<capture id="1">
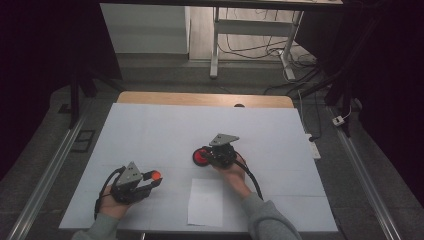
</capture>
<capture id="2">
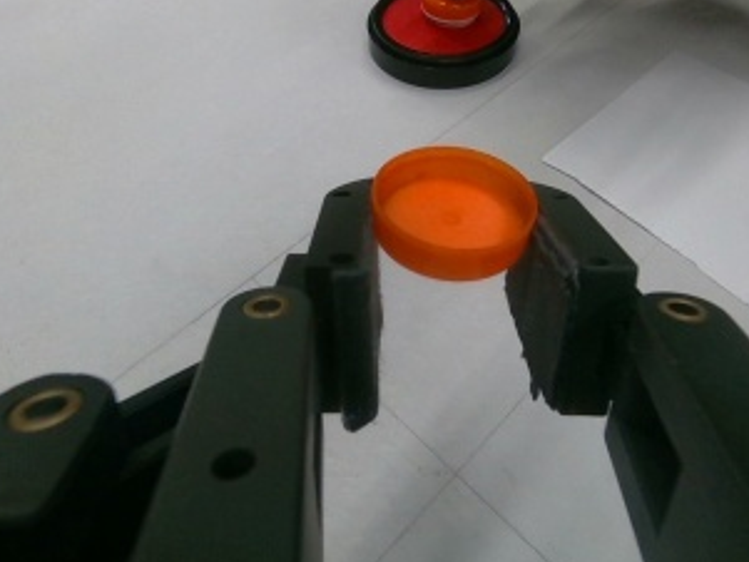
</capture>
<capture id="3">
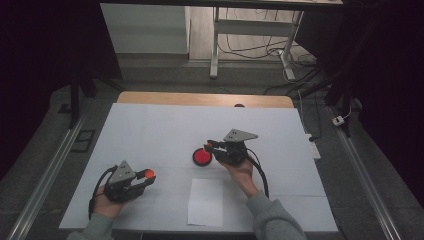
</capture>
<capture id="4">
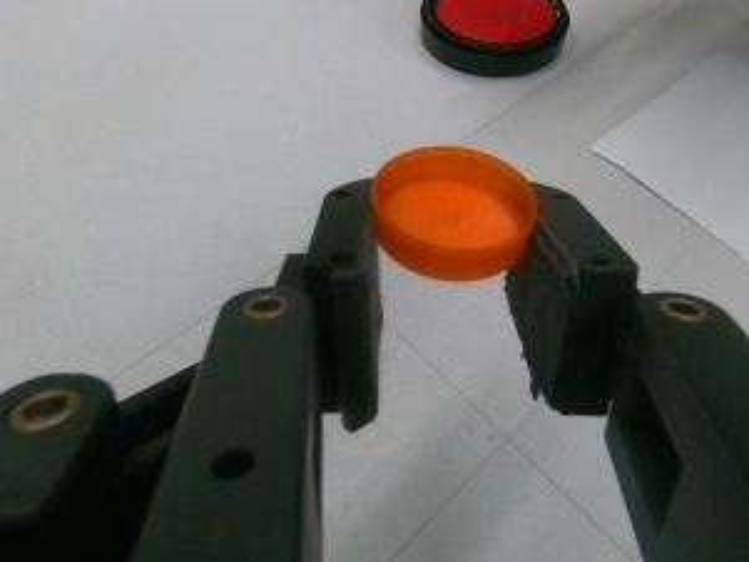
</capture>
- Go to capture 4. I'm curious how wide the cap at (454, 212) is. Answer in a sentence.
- To grasp the cap at (454, 212), the gripper must open about 1.3 inches.
